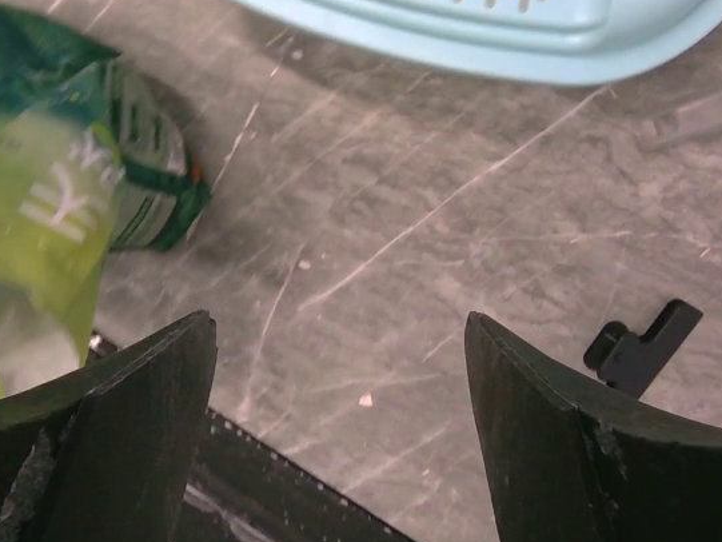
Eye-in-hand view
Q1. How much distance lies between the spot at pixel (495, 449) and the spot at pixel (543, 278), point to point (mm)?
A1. 248mm

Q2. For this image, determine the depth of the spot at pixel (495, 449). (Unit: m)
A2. 0.117m

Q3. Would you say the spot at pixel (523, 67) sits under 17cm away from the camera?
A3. no

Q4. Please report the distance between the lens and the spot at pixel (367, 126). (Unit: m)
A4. 0.348m

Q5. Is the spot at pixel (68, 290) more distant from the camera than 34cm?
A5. no

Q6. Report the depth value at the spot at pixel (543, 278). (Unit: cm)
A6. 34.6cm

